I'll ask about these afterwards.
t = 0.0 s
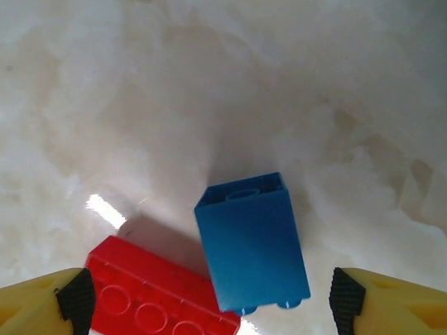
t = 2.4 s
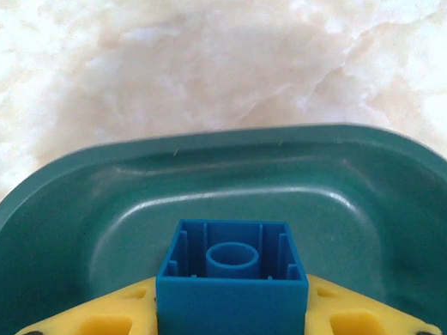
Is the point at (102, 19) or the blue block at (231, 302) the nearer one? the blue block at (231, 302)
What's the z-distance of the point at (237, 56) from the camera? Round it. 17 centimetres
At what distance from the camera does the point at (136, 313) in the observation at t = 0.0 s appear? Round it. 13 centimetres
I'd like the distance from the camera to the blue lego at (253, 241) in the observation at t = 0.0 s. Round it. 11 centimetres
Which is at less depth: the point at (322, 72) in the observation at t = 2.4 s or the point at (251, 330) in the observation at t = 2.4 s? the point at (251, 330) in the observation at t = 2.4 s
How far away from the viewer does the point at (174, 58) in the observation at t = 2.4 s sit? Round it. 18 centimetres
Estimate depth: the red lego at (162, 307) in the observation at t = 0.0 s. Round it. 13 centimetres
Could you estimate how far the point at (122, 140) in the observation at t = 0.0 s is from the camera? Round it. 14 centimetres
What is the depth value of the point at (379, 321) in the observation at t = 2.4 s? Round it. 7 centimetres
